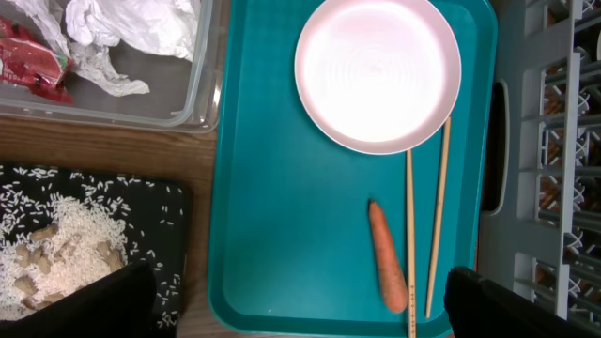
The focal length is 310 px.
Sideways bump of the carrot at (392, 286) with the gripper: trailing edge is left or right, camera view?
left
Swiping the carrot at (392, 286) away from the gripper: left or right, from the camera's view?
right
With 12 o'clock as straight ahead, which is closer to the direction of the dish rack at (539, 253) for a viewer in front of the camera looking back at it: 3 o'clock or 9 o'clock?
9 o'clock
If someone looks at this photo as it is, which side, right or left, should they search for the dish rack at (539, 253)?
right
